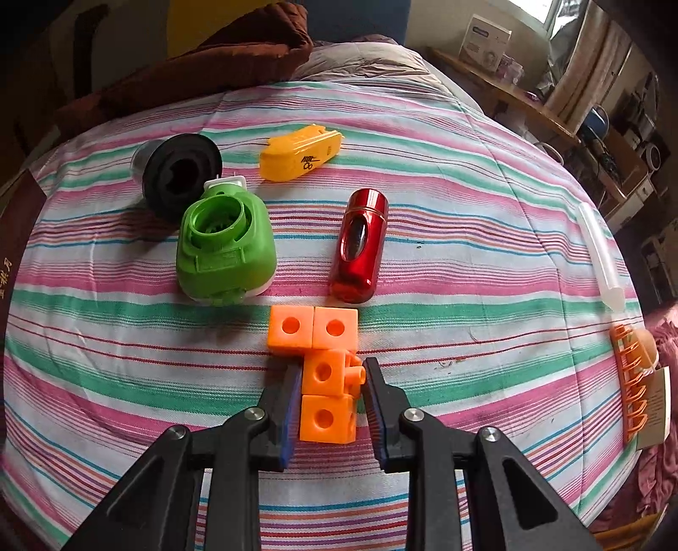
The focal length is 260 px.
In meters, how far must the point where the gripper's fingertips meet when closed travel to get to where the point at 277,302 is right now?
0.045

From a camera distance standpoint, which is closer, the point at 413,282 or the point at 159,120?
the point at 413,282

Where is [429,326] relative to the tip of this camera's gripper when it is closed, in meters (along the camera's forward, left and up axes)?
(0.008, -0.052, 0.020)

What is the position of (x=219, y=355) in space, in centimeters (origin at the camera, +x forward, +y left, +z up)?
(11.7, 5.6, -2.9)

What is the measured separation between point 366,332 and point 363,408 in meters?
0.038

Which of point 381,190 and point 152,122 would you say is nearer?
point 381,190

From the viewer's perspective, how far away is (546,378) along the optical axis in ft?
0.419

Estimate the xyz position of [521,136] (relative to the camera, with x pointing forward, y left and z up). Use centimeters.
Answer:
(56.1, -61.4, 52.2)

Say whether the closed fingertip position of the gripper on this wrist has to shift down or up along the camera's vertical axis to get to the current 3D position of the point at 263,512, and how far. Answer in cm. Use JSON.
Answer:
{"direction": "down", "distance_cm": 6.2}

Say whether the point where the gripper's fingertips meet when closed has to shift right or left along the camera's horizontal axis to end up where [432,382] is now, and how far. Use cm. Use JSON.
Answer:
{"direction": "right", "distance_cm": 5.0}

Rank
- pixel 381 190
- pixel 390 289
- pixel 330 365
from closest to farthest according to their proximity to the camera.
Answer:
pixel 330 365, pixel 390 289, pixel 381 190

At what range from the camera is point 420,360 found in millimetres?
128

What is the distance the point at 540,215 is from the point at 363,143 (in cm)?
20.4

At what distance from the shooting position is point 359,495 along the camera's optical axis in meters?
0.094

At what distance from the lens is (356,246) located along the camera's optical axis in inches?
5.12

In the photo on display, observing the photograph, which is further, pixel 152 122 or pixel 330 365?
pixel 152 122

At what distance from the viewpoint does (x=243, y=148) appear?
187mm

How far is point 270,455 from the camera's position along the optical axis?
0.063 m

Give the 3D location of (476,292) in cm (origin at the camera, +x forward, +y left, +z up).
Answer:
(15.1, -9.3, 0.2)

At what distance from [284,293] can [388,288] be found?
58 millimetres

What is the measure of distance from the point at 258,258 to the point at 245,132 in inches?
6.67

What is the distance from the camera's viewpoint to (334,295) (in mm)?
139

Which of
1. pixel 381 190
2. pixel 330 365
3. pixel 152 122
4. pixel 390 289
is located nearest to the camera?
pixel 330 365

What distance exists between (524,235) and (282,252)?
0.209 m

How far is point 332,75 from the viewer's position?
13.23 inches

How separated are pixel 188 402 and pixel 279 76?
0.345m

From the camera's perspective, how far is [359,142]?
207 millimetres
